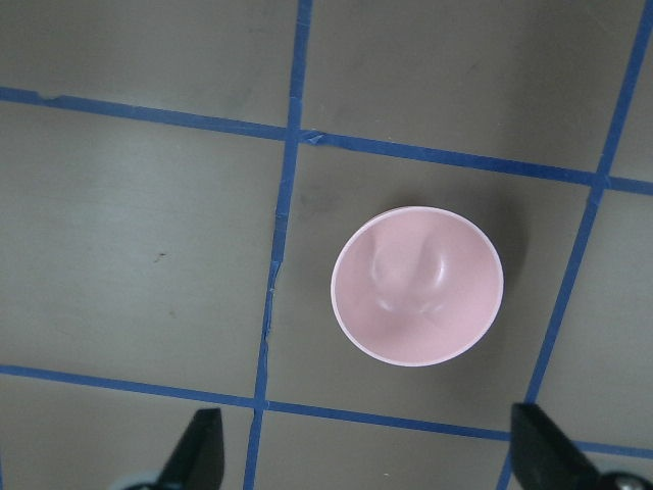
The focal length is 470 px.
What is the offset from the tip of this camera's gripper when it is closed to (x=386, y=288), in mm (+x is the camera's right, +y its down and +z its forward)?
(35, -24, 222)

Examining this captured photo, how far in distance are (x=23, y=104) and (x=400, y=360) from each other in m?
0.337

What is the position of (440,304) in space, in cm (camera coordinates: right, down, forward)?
(8.9, 4.6, 37.4)

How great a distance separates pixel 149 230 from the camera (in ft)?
1.236

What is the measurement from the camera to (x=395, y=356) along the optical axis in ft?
1.148

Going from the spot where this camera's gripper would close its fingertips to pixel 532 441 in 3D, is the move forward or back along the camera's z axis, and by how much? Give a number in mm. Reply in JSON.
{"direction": "back", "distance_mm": 30}

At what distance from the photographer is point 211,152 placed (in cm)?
35.7

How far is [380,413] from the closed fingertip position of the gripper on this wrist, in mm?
283

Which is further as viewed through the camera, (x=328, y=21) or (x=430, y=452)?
(x=430, y=452)

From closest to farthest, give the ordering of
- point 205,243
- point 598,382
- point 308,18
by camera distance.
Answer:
point 308,18 → point 205,243 → point 598,382

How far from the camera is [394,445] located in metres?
0.436

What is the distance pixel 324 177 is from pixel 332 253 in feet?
0.204

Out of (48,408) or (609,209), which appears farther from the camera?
(48,408)

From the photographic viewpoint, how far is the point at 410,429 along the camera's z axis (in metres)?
0.430

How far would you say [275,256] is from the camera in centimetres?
38.2

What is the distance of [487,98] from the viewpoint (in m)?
0.342

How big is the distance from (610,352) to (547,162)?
17.8 cm

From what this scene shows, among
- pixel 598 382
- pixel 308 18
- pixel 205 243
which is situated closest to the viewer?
pixel 308 18

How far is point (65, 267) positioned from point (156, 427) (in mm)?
166

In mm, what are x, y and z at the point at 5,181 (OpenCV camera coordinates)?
(-251, -51, 367)

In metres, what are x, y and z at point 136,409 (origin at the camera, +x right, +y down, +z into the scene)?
(-0.174, 0.148, 0.429)

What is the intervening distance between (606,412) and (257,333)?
318 millimetres

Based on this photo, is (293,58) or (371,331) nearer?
(293,58)

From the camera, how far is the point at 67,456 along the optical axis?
0.447 meters

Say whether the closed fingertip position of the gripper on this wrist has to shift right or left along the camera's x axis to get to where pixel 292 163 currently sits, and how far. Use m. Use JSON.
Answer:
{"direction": "left", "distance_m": 0.039}

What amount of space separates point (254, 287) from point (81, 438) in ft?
0.751

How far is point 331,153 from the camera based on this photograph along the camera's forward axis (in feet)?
1.169
